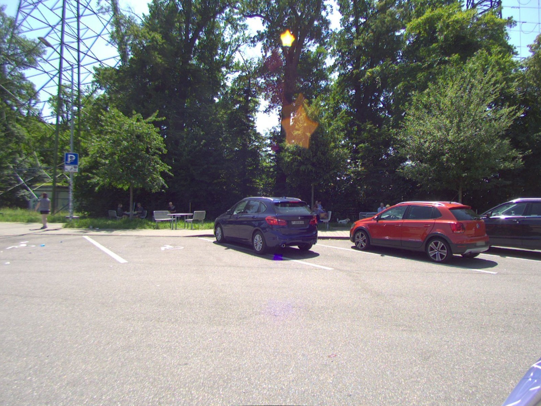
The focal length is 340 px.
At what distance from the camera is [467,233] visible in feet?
26.1

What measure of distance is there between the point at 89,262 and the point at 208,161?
20.2 m

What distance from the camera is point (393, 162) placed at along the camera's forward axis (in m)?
24.0

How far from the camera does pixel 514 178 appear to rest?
64.0 ft

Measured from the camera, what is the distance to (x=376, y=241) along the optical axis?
9856 mm

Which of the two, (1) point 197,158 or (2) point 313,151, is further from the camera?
(1) point 197,158

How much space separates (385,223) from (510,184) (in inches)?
587

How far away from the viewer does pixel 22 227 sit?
16542 millimetres

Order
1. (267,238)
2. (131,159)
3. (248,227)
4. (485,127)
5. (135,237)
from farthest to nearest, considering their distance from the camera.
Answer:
(131,159)
(485,127)
(135,237)
(248,227)
(267,238)

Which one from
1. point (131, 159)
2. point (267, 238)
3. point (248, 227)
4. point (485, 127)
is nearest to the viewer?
point (267, 238)

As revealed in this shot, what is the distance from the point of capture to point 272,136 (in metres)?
28.7

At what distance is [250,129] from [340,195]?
868 centimetres

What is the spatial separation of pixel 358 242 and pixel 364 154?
1592 cm

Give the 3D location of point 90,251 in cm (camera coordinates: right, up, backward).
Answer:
(-500, -130, -937)

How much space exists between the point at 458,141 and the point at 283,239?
11.7 meters

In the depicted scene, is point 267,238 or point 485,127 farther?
point 485,127

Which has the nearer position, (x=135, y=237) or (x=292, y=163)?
(x=135, y=237)

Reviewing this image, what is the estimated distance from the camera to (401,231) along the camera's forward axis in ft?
30.0

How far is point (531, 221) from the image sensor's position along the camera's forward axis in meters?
9.06

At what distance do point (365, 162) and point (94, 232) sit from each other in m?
20.3

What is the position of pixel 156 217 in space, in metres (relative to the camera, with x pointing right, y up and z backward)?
(-5.64, -0.69, -16.71)

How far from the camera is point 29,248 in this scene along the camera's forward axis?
1004cm

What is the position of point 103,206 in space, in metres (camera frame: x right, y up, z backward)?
(-15.44, -0.32, -31.22)
